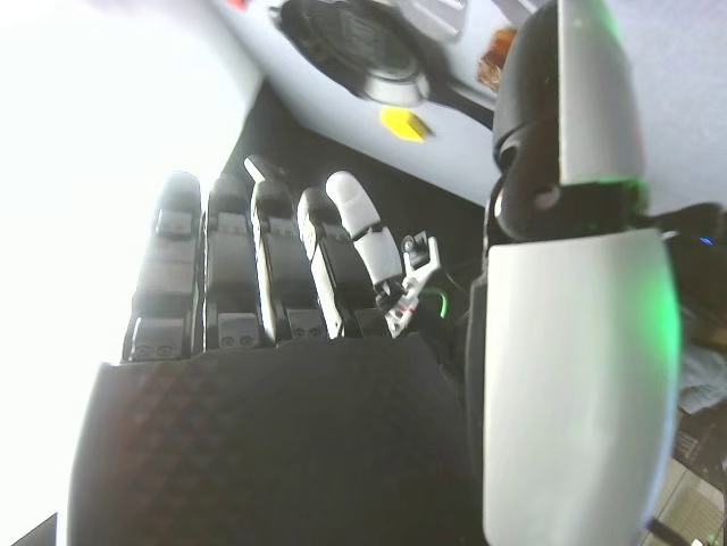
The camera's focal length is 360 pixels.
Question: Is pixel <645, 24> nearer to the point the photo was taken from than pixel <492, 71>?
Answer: yes

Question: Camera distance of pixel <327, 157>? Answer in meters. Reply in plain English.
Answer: Pixel <327, 157> sits 0.879 metres from the camera.

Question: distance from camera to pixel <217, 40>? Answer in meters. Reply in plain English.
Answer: In camera coordinates, pixel <217, 40> has a depth of 0.544 metres.

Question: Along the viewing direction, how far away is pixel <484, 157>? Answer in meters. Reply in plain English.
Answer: In this image, the depth of pixel <484, 157> is roughly 0.512 metres.

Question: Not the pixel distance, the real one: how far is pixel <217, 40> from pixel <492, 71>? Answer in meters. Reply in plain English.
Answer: The real-world distance between pixel <217, 40> and pixel <492, 71> is approximately 0.490 metres.

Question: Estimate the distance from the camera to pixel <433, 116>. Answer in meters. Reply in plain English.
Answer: Judging by eye, pixel <433, 116> is 0.465 metres from the camera.

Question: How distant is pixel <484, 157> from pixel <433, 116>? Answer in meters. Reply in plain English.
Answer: A string stretched from pixel <433, 116> to pixel <484, 157> would measure 0.101 metres.

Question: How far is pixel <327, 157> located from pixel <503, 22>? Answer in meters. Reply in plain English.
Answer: A straight line from pixel <327, 157> to pixel <503, 22> would be 0.672 metres long.

